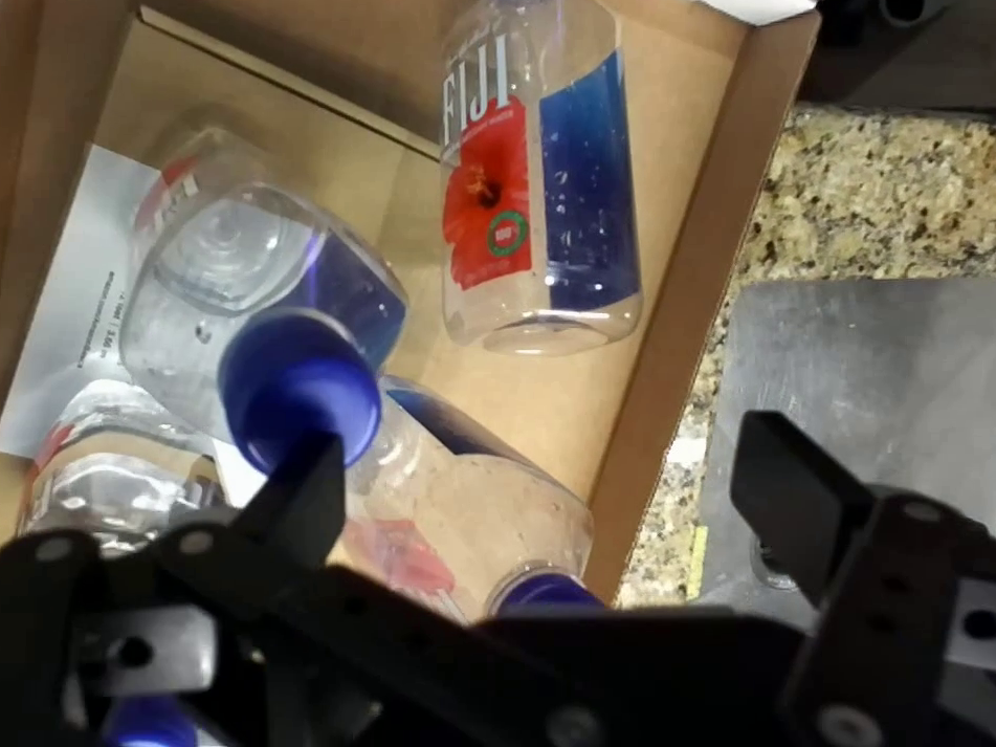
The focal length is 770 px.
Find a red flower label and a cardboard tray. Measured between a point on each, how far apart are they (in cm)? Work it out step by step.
Red flower label: pixel (486, 203), depth ≈ 27.2 cm
Cardboard tray: pixel (100, 72), depth ≈ 30.0 cm
Difference in the image plane ≈ 15.8 cm
Depth difference = 30.0 - 27.2 = 2.8 cm
Distance = √(difference in the image plane² + depth difference²) = √(15.8² + 2.8²) = 16.0 cm
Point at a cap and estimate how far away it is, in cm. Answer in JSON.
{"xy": [295, 373], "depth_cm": 15.6}
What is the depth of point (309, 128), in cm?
30.6
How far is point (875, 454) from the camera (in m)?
0.71
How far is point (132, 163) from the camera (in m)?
0.29
